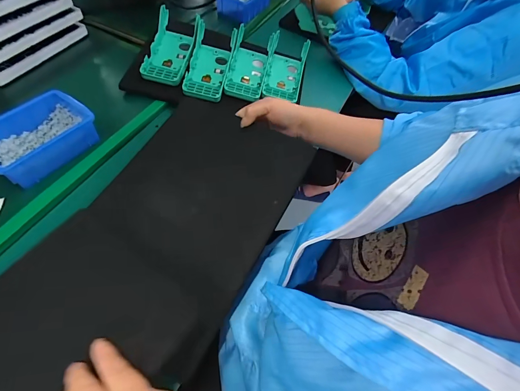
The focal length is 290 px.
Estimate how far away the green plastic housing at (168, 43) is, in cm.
57.0
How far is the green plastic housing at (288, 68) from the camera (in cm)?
60.6
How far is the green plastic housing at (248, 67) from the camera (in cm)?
58.5
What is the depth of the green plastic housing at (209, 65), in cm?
57.1
